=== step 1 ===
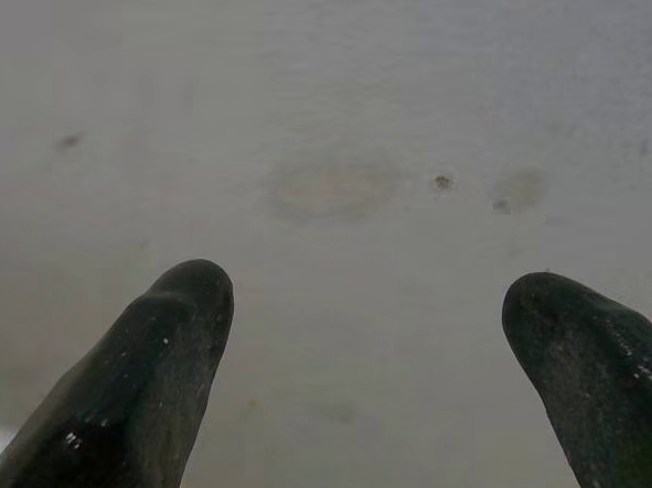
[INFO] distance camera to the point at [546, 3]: 8.9 in.
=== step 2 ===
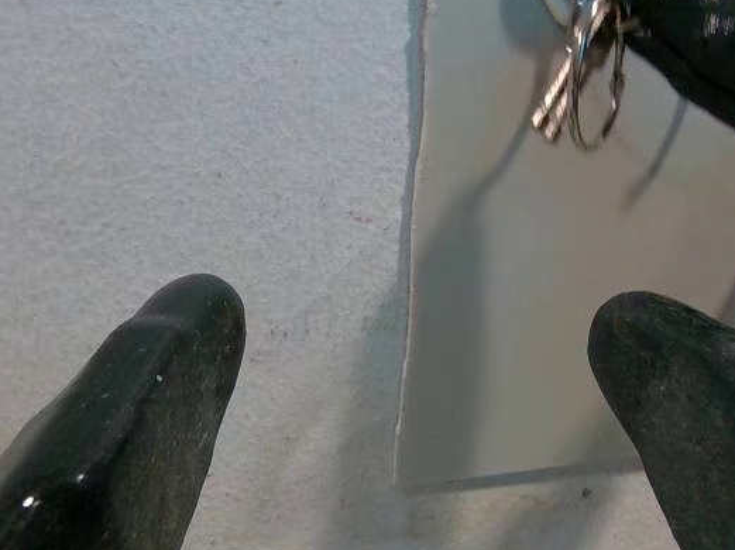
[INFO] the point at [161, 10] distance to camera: 6.8 in.
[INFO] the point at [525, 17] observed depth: 7.8 in.
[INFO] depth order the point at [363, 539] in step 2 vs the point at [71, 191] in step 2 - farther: The point at [363, 539] in step 2.
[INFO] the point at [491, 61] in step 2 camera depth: 7.8 in.
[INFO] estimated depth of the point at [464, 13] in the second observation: 7.6 in.
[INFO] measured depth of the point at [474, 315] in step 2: 9.0 in.
